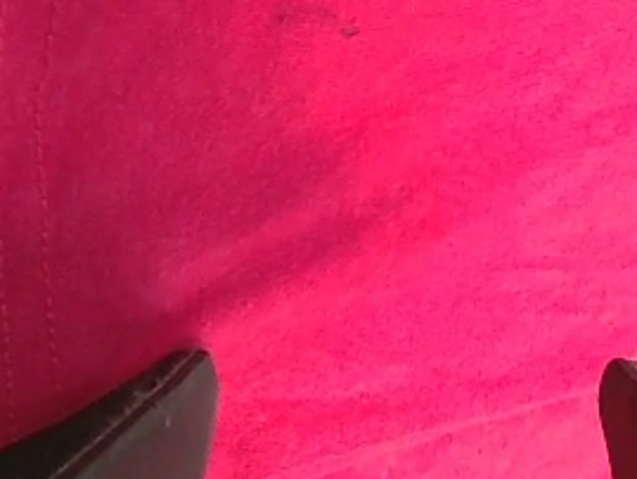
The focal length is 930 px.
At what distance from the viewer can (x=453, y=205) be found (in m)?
0.17

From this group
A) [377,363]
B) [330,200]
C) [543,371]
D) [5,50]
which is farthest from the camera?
[543,371]

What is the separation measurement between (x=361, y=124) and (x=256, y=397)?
49 millimetres

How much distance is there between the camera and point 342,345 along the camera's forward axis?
166 millimetres

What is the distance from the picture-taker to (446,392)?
18.6cm

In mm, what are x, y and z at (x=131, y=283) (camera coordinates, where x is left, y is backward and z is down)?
(27, -138, 6)

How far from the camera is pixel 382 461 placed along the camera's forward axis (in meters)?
0.18

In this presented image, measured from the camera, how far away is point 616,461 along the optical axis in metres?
0.13

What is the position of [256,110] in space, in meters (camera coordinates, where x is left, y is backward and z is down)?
(0.009, -0.139, -0.019)

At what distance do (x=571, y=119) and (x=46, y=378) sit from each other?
10.8 centimetres

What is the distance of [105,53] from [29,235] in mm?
26

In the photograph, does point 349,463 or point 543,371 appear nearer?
point 349,463

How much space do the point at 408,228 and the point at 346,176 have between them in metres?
0.02

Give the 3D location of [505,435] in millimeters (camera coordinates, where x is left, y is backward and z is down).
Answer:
(-42, -203, 44)

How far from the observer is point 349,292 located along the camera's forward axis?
0.16m

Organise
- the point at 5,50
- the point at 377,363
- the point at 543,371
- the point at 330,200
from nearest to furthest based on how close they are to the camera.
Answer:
the point at 5,50 → the point at 330,200 → the point at 377,363 → the point at 543,371

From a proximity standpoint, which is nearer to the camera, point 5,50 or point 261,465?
point 5,50

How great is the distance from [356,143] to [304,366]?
0.133 feet

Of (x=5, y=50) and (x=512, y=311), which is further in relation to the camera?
(x=512, y=311)

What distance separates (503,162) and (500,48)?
0.02 metres

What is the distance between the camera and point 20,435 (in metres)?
0.14

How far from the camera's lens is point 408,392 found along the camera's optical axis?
180mm

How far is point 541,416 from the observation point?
0.684ft
